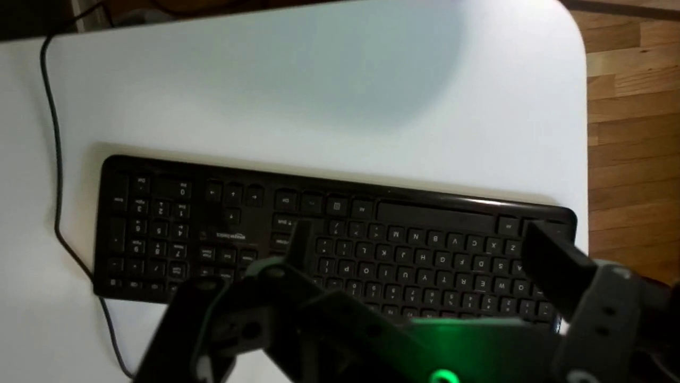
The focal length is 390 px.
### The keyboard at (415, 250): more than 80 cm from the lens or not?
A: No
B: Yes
A

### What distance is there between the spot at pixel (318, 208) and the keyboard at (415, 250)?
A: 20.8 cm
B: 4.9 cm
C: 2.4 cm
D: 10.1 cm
D

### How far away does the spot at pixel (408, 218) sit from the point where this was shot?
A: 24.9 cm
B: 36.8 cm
B

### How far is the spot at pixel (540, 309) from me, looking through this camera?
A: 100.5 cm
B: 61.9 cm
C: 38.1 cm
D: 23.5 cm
C

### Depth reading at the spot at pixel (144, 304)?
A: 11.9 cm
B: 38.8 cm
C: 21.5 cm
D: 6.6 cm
B

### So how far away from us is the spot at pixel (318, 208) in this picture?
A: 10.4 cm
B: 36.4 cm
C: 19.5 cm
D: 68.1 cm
B

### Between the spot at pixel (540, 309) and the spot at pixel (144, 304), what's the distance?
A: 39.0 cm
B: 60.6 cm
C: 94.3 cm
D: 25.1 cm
A

